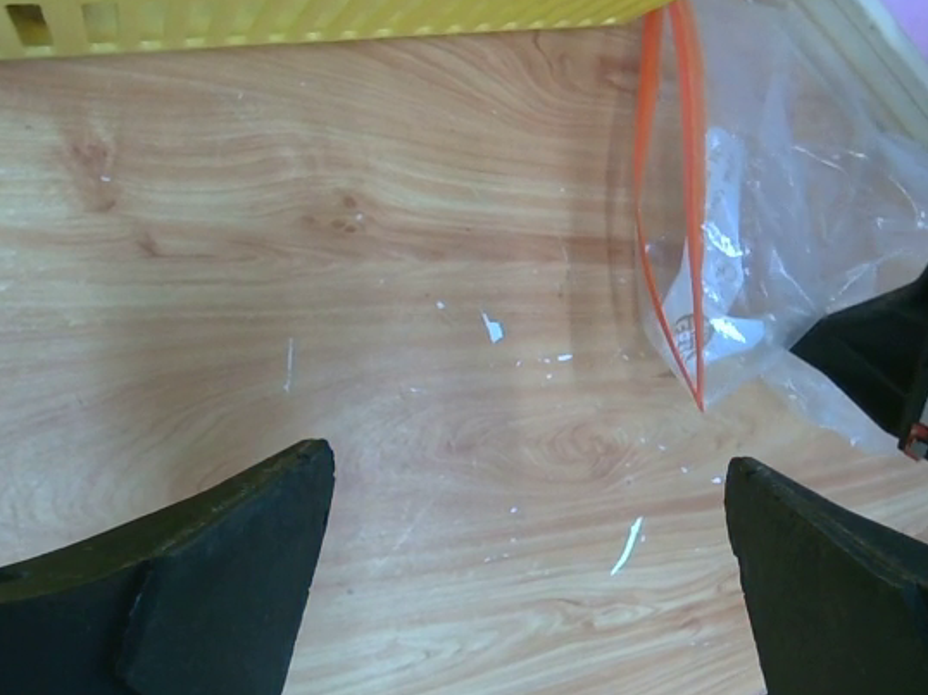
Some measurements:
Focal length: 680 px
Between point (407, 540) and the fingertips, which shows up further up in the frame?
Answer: In the frame, the fingertips appear further up.
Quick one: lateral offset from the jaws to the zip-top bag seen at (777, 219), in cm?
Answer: 14.6 cm to the right, approximately.
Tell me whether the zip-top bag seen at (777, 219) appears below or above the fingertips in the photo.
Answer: The zip-top bag seen at (777, 219) appears above the fingertips in the photo.
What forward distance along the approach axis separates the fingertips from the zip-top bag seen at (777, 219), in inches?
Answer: 10.1 in from the fingertips.
